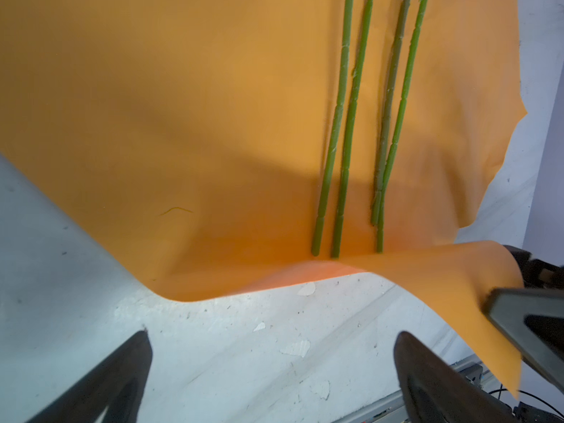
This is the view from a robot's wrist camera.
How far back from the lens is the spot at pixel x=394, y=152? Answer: 8.8 inches
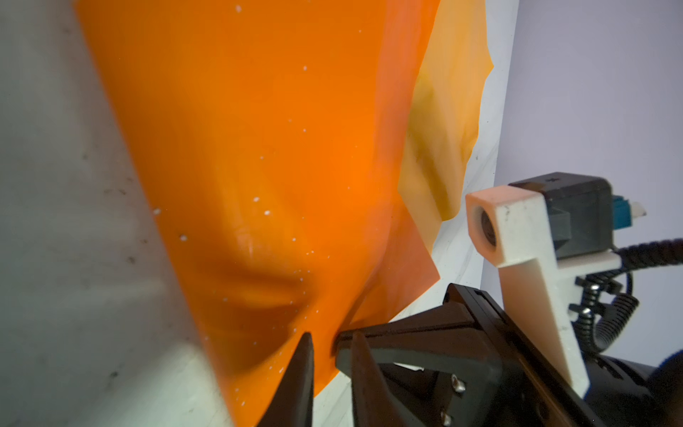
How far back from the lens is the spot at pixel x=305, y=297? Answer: 4.8 inches
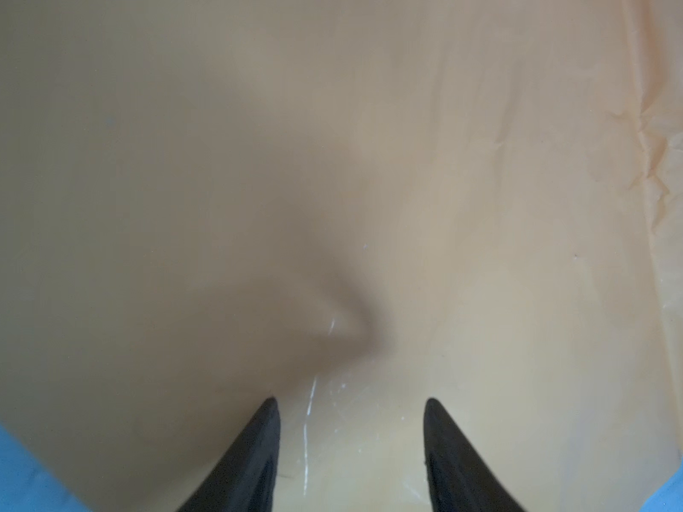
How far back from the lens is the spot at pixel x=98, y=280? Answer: 3.0 inches
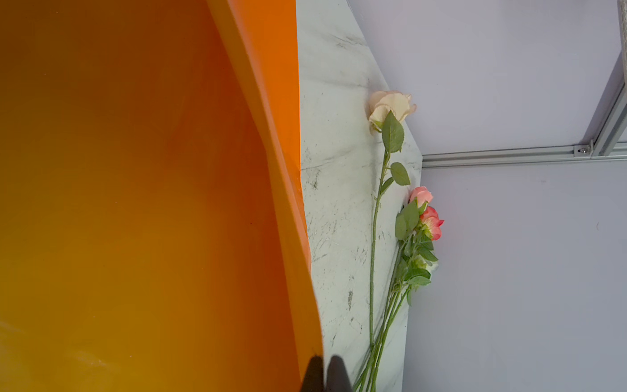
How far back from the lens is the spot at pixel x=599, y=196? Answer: 25.3 inches
